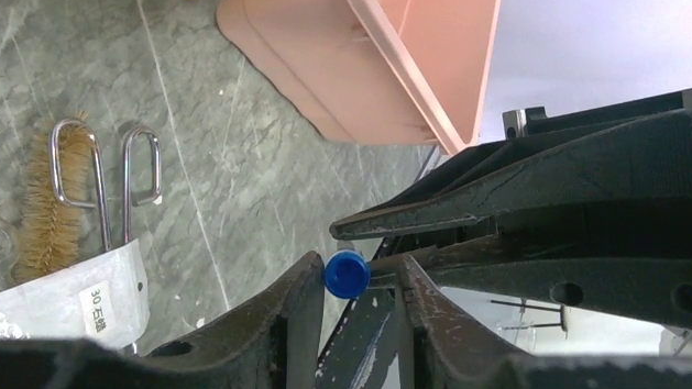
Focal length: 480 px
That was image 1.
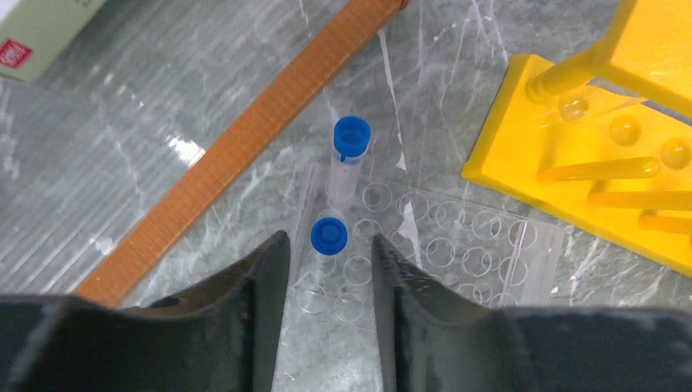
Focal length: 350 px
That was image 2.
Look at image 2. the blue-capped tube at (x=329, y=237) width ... 13mm
